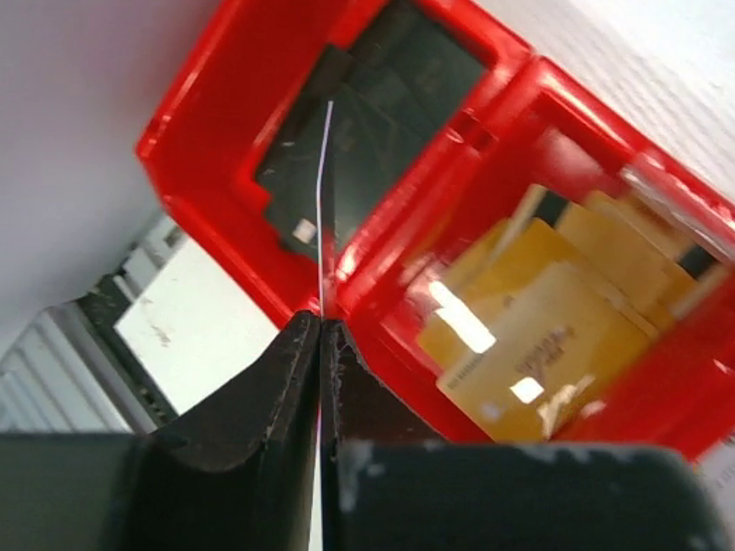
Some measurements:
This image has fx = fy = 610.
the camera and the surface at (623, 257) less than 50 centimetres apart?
Yes.

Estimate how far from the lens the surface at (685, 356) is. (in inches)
8.9 inches.

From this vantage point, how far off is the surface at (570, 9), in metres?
0.274 metres.

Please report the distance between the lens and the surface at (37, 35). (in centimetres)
23.5 centimetres.

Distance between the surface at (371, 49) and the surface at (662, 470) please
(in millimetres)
294 millimetres.

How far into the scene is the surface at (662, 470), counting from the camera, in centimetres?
3.3 centimetres.

